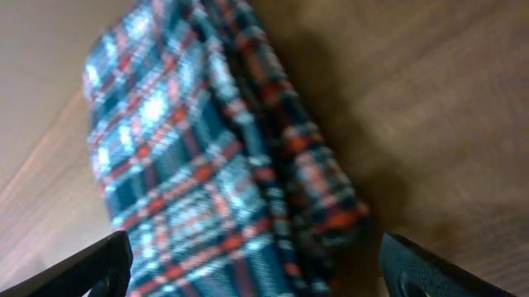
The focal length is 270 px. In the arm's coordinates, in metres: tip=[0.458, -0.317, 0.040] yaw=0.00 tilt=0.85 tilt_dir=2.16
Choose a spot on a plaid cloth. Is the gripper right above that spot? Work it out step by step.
Plaid cloth: at (234, 203)
Where the gripper would land: (290, 240)
Error right in the image: about -0.025 m
Error up in the image: about 0.016 m
Image right, in the arm's axes = (cos(yaw), sin(yaw)) = (cos(0.00), sin(0.00)) = (1.000, 0.000)
Image up, in the arm's axes = (-sin(yaw), cos(yaw)) = (0.000, 1.000)
Move = error right * image right + error up * image up = -0.025 * (1.000, 0.000) + 0.016 * (0.000, 1.000) = (-0.025, 0.016) m
Target = tip + move = (0.458, -0.317) + (-0.025, 0.016) = (0.433, -0.301) m
Length of the move = sqrt((-0.025)^2 + 0.016^2) = 0.030 m
Lined up (within 0.02 m)? 0.030 >= 0.02, so no
